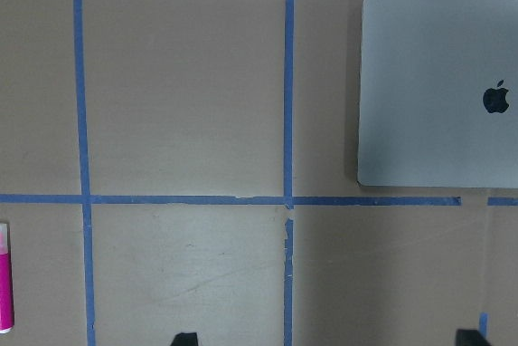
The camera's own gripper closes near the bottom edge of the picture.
To reach the notebook at (471, 96), how far do I go left or right, up or down, forward or back? Measure in cm. Roughly is fine.
=> Right by 19 centimeters; up by 13 centimeters; forward by 33 centimeters.
